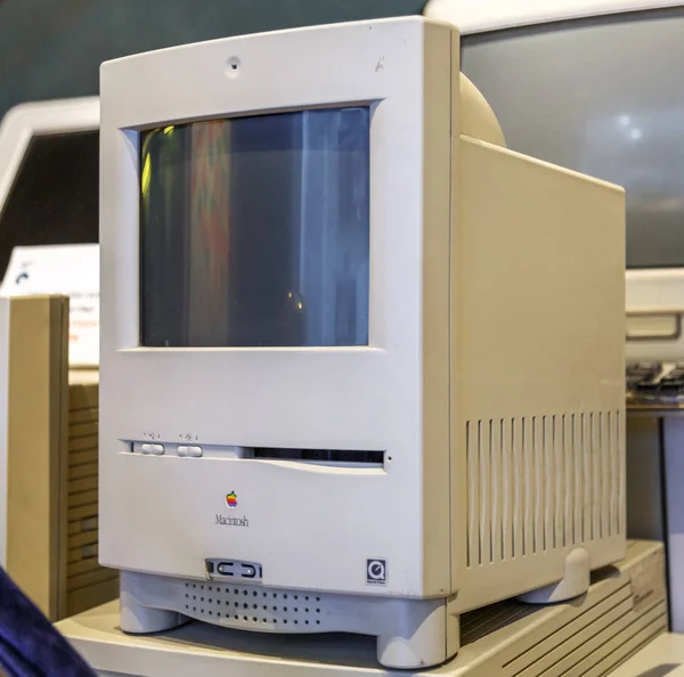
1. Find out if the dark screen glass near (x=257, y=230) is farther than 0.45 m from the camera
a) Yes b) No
a)
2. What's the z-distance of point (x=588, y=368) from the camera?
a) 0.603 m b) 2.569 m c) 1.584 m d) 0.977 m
d)
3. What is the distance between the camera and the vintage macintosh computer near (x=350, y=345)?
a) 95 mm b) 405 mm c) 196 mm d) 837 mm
d)
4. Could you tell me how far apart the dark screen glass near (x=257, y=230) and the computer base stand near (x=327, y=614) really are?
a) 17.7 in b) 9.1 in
b)
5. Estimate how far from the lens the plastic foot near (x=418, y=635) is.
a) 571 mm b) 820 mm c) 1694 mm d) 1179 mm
b)
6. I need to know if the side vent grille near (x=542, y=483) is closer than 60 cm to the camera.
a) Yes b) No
b)
